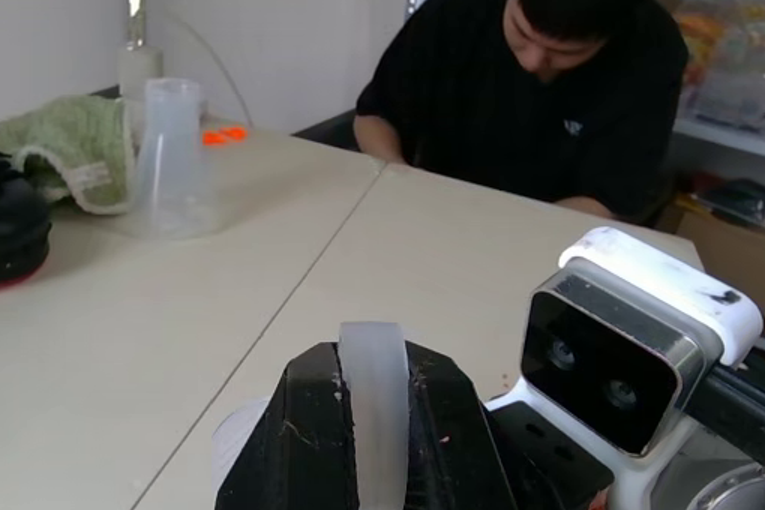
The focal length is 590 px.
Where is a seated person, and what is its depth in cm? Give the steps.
Location: (533, 78)
Endpoints: (404, 24), (679, 94)
Apparent size = √((679 − 404)² + (94 − 24)²) = 284 px
Actual size ≈ 44.2 cm
Distance = focal length × actual size / apparent size = 590 × 44.2 / 284 = 91.8 cm
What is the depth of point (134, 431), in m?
0.354
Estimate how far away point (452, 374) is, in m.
0.083
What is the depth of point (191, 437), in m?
0.357
